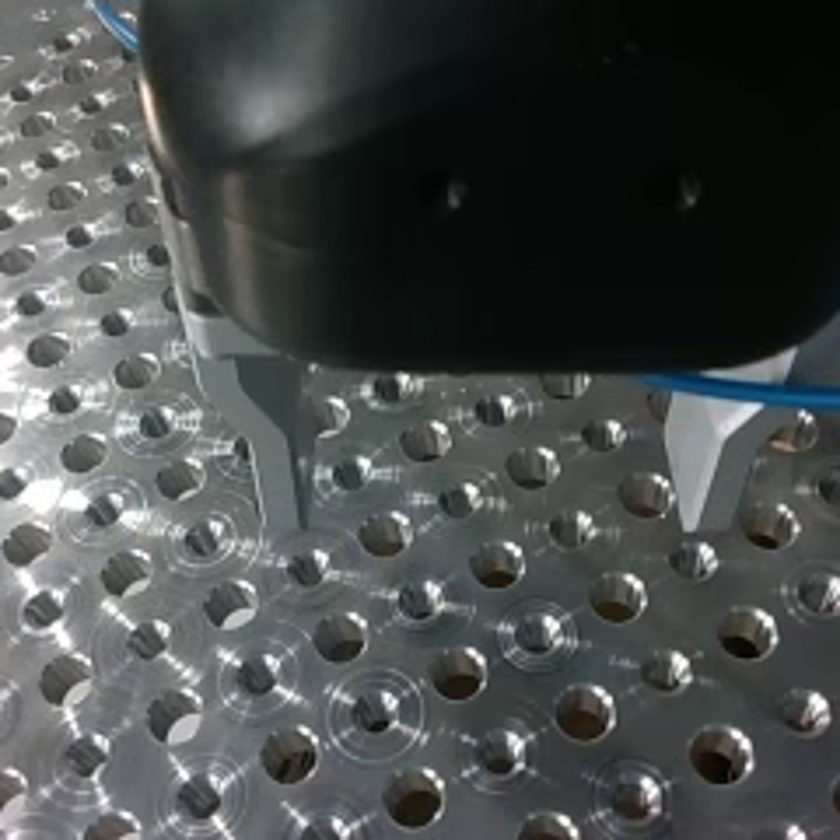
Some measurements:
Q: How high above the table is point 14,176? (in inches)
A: ~0 inches
